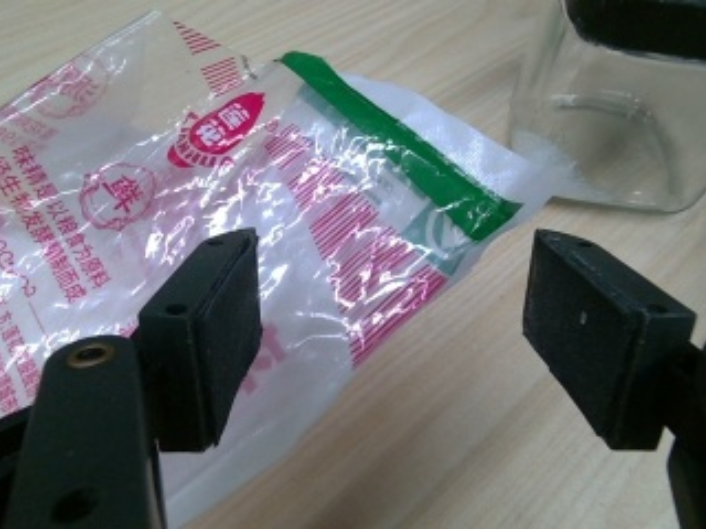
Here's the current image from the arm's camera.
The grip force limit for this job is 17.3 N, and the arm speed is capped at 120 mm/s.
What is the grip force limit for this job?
17.3 N
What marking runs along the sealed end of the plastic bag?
A solid green band
How far off is the snack packet @ (170, 208) from whoever took this picture?
It's 4.7 in away.
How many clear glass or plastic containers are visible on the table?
There is one clear container visible.
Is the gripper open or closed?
The gripper is open.
Measure the straight-line distance from the snack packet @ (170, 208) to point (440, 411).
Straight line: 3.7 in.
Tell me the distance from the camera to point (640, 490).
I'd estimate 5.1 in.
Let me know the depth of point (270, 71).
It's about 5.3 in away.
